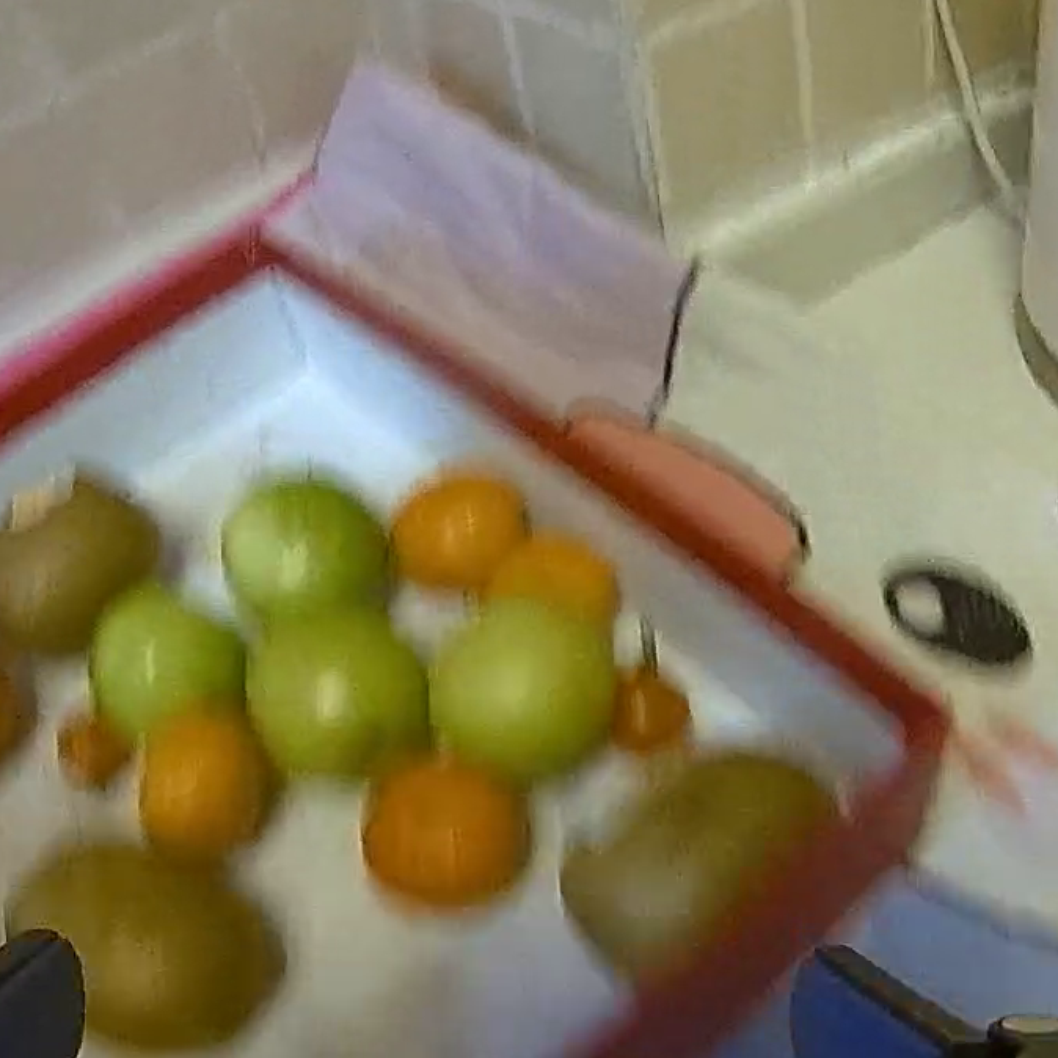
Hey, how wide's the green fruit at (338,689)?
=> Approximately 48 millimeters.
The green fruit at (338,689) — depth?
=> Approximately 305 millimeters.
